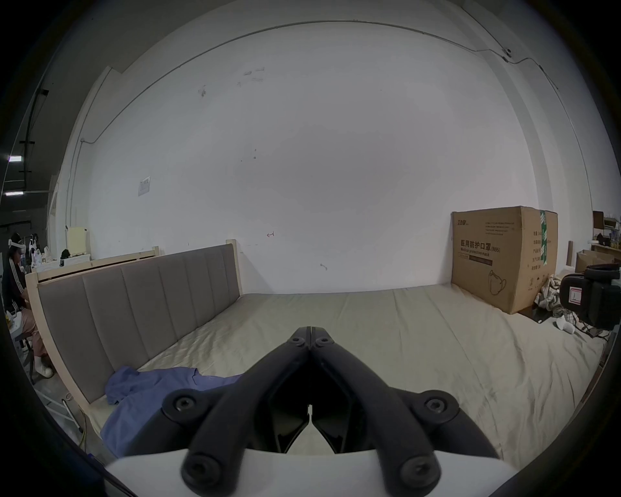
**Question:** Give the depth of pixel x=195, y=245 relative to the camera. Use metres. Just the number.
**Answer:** 1.266

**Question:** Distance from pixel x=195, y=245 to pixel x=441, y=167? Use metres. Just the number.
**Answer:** 1.903

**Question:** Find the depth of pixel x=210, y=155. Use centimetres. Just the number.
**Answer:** 116.9

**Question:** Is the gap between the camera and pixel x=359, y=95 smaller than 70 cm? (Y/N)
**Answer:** N.

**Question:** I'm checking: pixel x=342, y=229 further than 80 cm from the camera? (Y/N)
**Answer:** Y.

